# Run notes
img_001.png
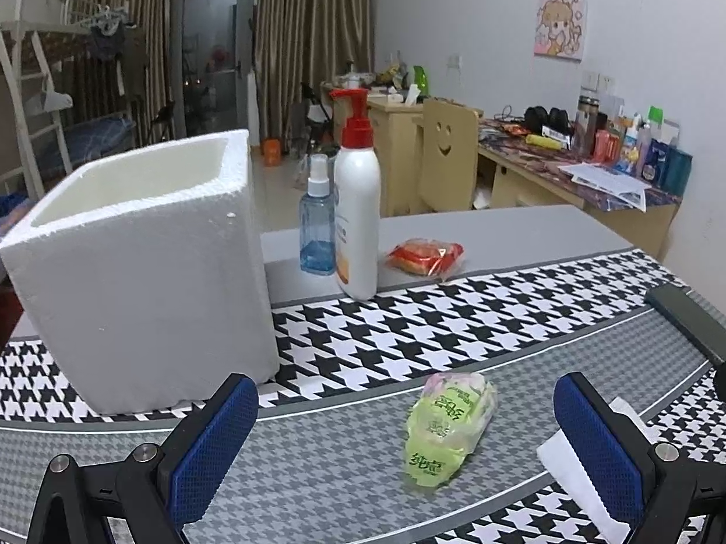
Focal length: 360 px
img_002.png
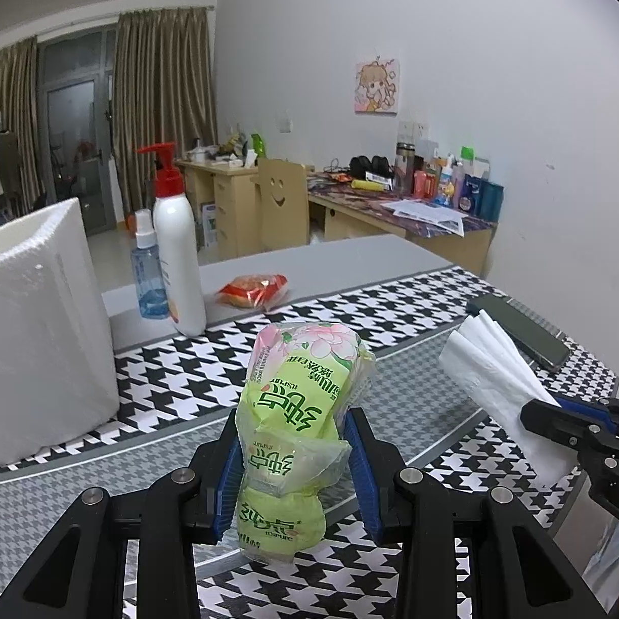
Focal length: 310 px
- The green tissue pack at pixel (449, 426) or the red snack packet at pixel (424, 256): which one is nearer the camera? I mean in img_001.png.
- It looks like the green tissue pack is nearer.
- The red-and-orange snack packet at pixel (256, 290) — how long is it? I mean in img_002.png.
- 3.2 inches or so.
